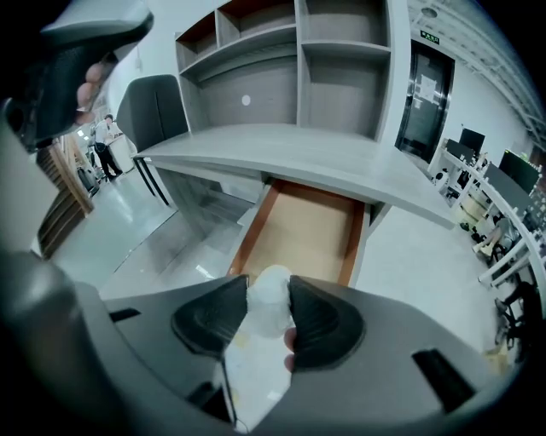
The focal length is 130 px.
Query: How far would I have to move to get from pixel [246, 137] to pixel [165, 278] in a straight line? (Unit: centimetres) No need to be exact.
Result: around 108 cm
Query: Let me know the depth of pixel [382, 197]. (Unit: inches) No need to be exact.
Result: around 4 in
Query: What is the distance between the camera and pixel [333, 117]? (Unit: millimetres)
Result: around 384 mm
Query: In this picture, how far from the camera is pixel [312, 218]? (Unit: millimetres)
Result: around 262 mm
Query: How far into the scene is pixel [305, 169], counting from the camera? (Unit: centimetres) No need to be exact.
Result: around 14 cm
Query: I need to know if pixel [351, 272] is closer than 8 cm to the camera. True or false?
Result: false
